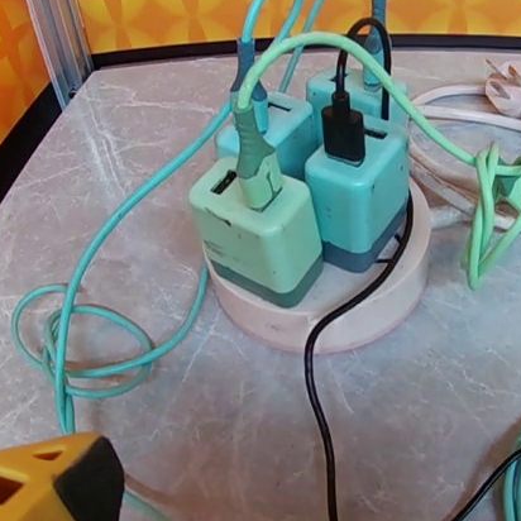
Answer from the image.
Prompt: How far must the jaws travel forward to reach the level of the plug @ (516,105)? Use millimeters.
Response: 239mm.

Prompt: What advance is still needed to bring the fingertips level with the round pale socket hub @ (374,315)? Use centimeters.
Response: 10.5cm.

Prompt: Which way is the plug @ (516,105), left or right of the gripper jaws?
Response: Right.

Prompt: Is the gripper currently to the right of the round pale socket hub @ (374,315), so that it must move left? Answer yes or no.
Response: No.

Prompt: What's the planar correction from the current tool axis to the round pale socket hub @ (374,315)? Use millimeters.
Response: Right: 12mm; down: 52mm.

